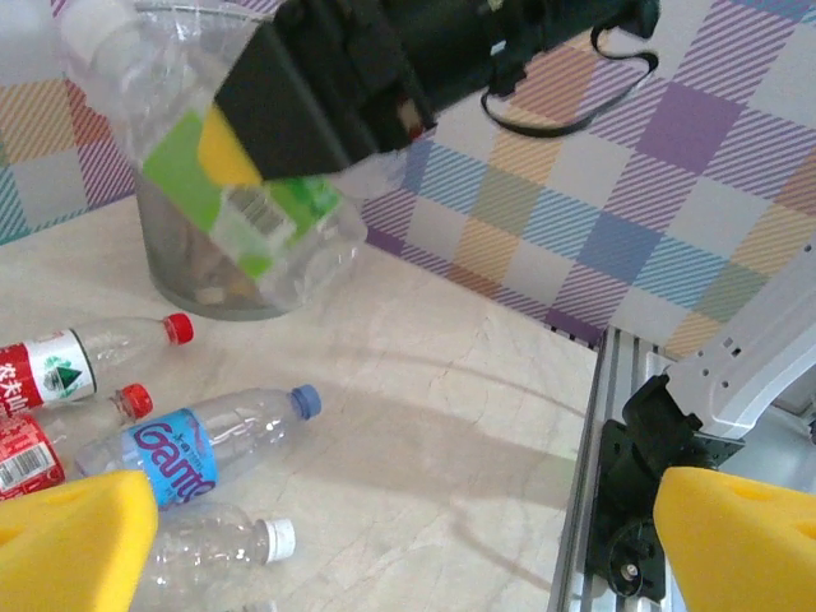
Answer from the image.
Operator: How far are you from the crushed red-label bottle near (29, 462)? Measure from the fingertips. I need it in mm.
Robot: approx. 379 mm
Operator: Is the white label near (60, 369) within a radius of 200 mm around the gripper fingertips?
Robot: no
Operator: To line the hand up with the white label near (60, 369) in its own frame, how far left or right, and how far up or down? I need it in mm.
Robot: left 286 mm / down 157 mm
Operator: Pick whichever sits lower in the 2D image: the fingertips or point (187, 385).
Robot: the fingertips
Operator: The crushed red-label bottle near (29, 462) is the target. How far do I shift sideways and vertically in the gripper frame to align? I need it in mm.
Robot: left 264 mm / down 181 mm
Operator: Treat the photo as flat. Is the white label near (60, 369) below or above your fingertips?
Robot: above
